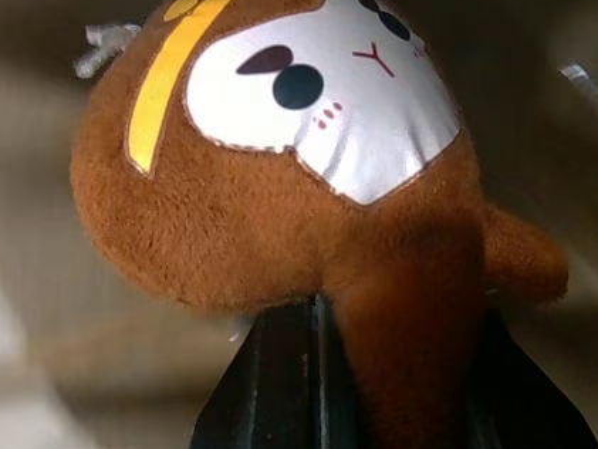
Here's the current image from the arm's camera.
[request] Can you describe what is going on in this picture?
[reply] A fuzzy brown stuffed toy with a shiny white face and a yellow band on its head fills much of the view. Dark gripper parts are visible at the bottom, close to the toy. The background is dim and blurry.
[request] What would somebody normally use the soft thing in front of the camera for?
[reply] It is normally used for playing with, cuddling or as a decoration.
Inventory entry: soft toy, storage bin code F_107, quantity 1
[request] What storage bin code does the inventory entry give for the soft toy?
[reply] The storage bin code is F_107.
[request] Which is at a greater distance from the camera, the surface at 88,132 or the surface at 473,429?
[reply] The surface at 88,132
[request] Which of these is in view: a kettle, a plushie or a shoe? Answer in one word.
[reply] Plushie
